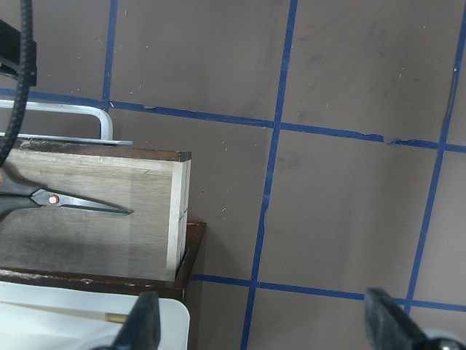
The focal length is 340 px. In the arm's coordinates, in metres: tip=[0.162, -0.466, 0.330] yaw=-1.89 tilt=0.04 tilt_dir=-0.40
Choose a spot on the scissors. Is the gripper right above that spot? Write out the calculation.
Scissors: at (20, 193)
Spot straight below the gripper: (244, 200)
Error right in the picture ≈ -0.235 m
Error up in the picture ≈ 0.032 m
Picture right, in the arm's axes = (cos(yaw), sin(yaw)) = (cos(-1.89), sin(-1.89)) = (-0.314, -0.949)
Picture up, in the arm's axes = (-sin(yaw), cos(yaw)) = (0.949, -0.314)
Move = error right × picture right + error up × picture up = -0.235 × (-0.314, -0.949) + 0.032 × (0.949, -0.314) = (0.104, 0.213) m
Goal = tip + move = (0.162, -0.466) + (0.104, 0.213) = (0.266, -0.253) m
Distance to move = √(0.104² + 0.213²) = 0.237 m
Lined up (within 0.02 m)? 0.237 ≥ 0.02, so no
